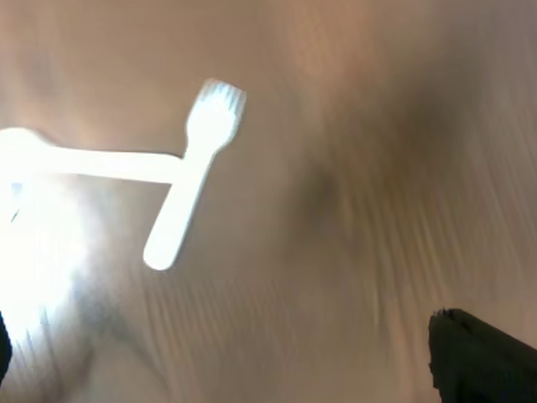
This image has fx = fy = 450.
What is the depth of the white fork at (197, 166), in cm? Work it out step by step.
Physical span ≈ 15.9 cm
Edge pixels: (164, 269), (225, 84)
Span in the image = sqrt((225 - 164)^2 + (269 - 84)^2) = 195 px
Distance from the camera = focal length * physical span / span in the image = 450 * 15.9 / 195 = 36.7 cm
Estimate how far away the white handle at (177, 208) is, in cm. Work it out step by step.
Physical span ≈ 9.9 cm
Edge pixels: (154, 267), (200, 153)
Span in the image = sqrt((200 - 154)^2 + (267 - 153)^2) = 123 px
Distance from the camera = focal length * physical span / span in the image = 450 * 9.9 / 123 = 36.2 cm
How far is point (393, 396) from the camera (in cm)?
38.3
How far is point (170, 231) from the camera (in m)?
0.36
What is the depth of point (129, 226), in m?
0.36
